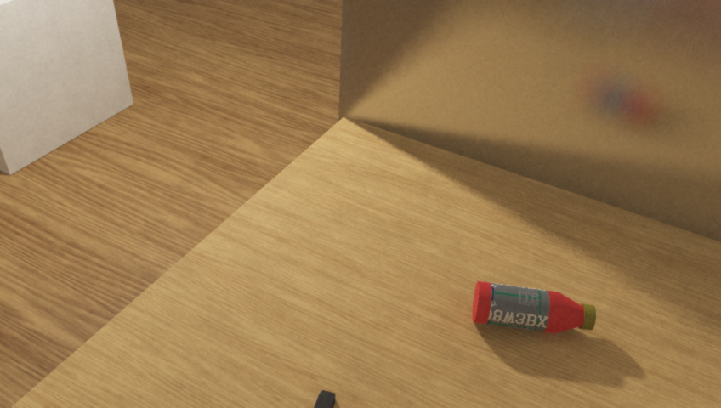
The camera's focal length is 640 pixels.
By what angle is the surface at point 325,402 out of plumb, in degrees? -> 90
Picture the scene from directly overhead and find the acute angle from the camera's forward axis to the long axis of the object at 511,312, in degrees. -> 84
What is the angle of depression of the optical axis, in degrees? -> 39
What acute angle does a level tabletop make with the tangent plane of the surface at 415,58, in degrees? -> 90
